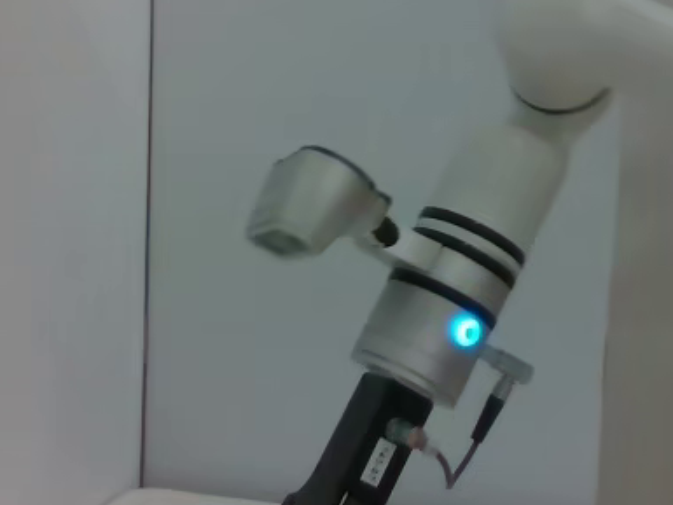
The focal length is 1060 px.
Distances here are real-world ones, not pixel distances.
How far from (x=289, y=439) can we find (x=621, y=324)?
3.832 ft

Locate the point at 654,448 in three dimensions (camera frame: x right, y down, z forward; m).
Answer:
(0.584, 0.360, 1.960)

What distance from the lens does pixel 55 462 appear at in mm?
797

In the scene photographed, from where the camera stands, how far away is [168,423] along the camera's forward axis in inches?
37.03

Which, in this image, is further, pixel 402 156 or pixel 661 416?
pixel 661 416

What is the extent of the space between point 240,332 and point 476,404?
0.691 ft

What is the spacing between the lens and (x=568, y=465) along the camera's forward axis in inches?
34.88

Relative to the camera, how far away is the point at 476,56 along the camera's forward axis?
34.11 inches

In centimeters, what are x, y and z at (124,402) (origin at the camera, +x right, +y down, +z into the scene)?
(-17.9, 12.7, 90.7)

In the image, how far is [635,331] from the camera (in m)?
1.946

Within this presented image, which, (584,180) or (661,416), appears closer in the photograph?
(584,180)

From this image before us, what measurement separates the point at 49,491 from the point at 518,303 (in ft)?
1.295

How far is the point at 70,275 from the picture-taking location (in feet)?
2.625

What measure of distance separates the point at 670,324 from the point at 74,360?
138.5 centimetres

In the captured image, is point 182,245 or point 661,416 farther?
point 661,416

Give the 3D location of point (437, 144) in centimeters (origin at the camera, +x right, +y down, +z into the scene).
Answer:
(8.4, -9.0, 87.8)

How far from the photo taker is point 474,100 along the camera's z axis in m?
0.870

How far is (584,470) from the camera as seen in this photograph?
887 millimetres

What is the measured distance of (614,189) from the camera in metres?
0.868

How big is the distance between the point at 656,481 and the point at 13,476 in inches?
58.69

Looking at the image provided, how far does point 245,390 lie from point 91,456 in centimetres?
14.2
